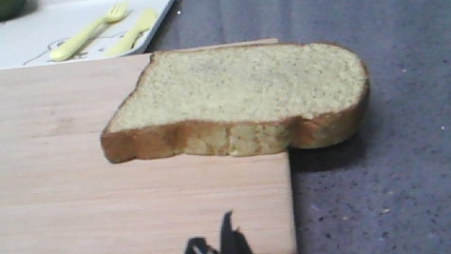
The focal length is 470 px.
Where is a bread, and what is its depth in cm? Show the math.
Location: (253, 99)
Endpoints: (120, 106), (368, 94)
Span in the image = √((368 − 120)² + (106 − 94)²) = 248 px
Physical span ≈ 13.9 cm
Depth = focal length × physical span ÷ span in the image = 470 × 13.9 ÷ 248 = 26.3 cm
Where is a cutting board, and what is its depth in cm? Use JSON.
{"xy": [20, 206], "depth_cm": 23.5}
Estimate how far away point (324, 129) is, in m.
0.235
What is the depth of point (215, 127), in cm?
24.3
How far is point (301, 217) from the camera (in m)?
0.221
